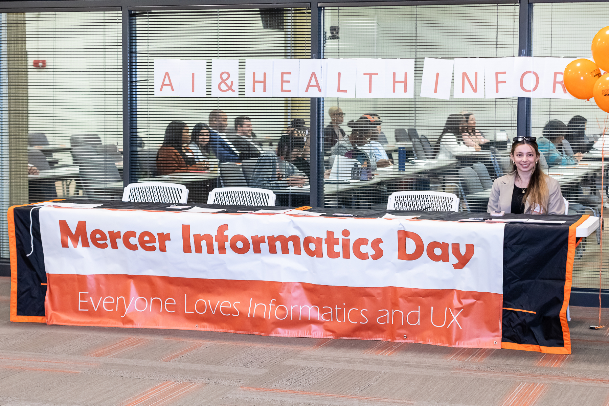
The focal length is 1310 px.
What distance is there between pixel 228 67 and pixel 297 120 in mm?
755

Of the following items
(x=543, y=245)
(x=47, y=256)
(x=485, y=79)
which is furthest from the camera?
(x=485, y=79)

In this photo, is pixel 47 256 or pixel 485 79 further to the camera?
pixel 485 79

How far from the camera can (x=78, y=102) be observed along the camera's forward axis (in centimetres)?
1182

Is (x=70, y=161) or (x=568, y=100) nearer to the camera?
(x=568, y=100)

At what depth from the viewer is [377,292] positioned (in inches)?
310

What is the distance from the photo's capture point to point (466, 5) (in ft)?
34.2

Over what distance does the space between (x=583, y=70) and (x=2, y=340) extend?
4.03 meters

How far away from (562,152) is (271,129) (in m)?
2.51

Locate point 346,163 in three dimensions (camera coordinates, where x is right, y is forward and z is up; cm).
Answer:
(36, 1106, 33)

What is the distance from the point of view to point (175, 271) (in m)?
8.42

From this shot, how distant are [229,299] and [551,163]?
3261 mm

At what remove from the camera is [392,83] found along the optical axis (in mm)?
10703

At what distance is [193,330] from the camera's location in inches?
331

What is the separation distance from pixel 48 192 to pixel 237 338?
4491mm

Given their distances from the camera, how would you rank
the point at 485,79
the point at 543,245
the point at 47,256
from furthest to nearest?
the point at 485,79
the point at 47,256
the point at 543,245

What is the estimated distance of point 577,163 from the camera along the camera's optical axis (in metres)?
10.1

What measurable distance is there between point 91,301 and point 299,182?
9.88 feet

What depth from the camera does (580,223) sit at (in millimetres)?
7453

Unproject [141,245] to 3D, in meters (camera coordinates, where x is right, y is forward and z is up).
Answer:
(-1.06, 8.49, -0.28)

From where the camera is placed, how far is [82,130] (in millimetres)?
11852

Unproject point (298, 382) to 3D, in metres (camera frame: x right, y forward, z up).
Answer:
(-0.03, 6.62, -0.91)

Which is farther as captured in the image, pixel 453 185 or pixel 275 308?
pixel 453 185
